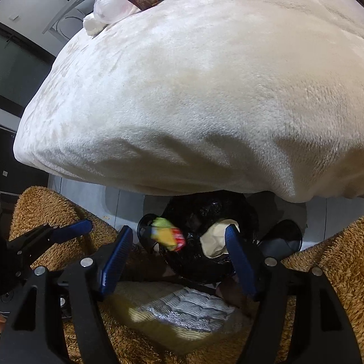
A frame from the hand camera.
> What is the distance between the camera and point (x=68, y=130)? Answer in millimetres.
Approx. 143 mm.
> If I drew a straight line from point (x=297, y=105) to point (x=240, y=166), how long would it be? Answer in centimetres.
Approx. 6.1 cm.
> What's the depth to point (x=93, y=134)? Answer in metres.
Approx. 0.129 m.
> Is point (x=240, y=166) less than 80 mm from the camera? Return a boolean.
False
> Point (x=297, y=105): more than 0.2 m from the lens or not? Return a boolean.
False
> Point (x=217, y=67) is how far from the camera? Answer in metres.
Approx. 0.085 m.
